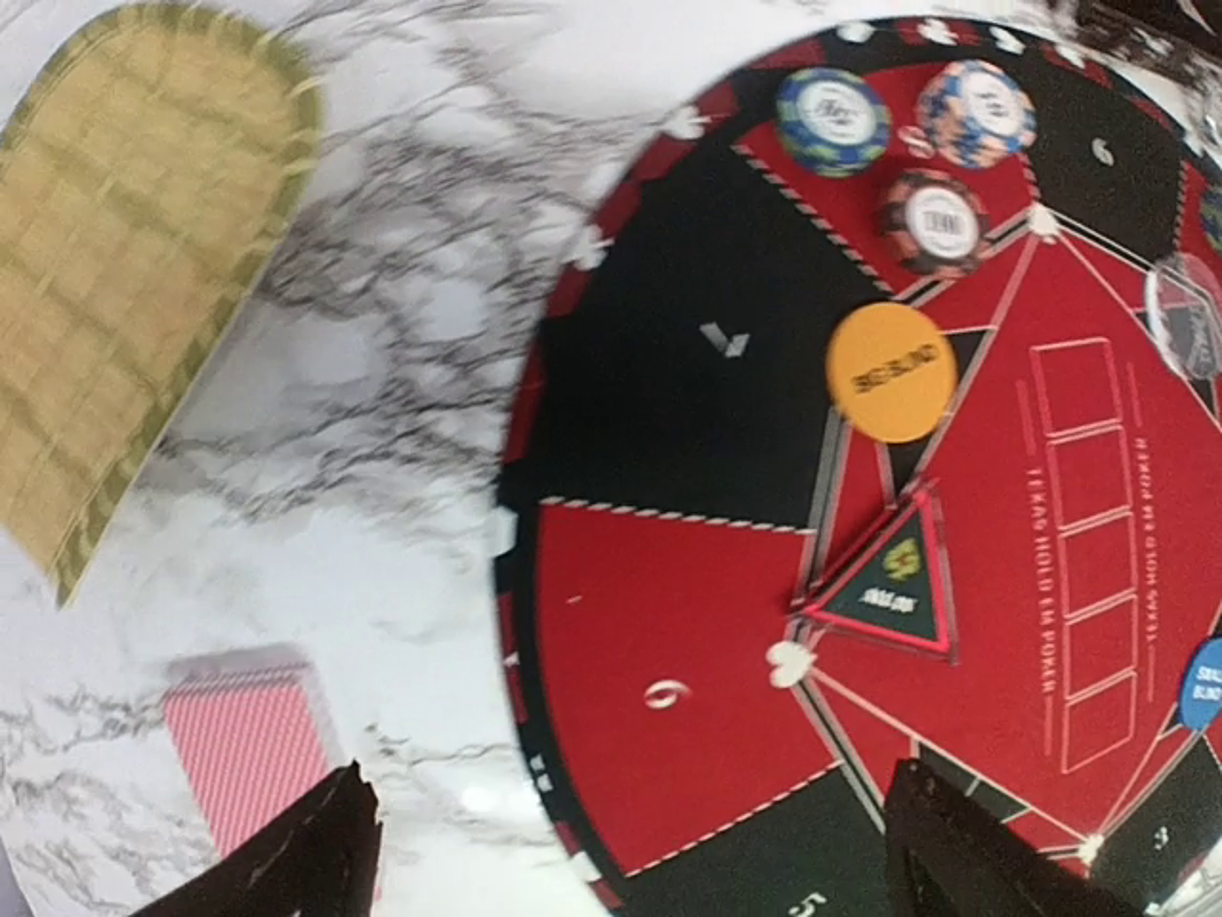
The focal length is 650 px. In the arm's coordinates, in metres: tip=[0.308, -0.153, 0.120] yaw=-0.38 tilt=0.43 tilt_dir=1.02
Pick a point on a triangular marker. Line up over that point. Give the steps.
Triangular marker: at (888, 593)
Spot straight below the gripper: (602, 634)
Offset right in the picture: about 0.098 m
Offset up in the picture: about 0.009 m
Picture right, in the arm's axes = (cos(yaw), sin(yaw)) = (cos(-0.38), sin(-0.38)) = (0.929, -0.371)
Picture up, in the arm's axes = (-sin(yaw), cos(yaw)) = (0.371, 0.929)
Move = offset right * picture right + offset up * picture up = 0.098 * (0.929, -0.371) + 0.009 * (0.371, 0.929) = (0.094, -0.028) m
Goal = tip + move = (0.308, -0.153) + (0.094, -0.028) = (0.402, -0.181) m
Distance to move = sqrt(0.094^2 + (-0.028)^2) = 0.098 m
Lined up to begin with (within 0.02 m)? 0.098 >= 0.02, so no
